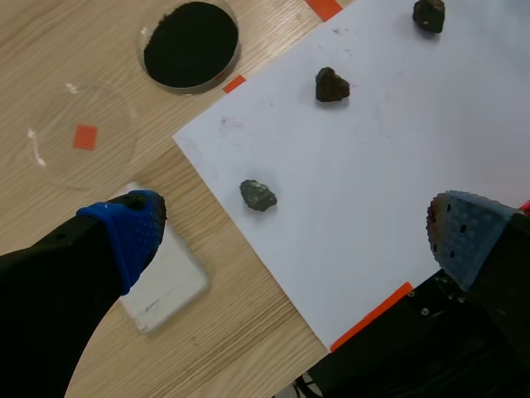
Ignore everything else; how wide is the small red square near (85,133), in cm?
1.9 cm

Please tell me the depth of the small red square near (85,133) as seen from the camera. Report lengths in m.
0.276 m

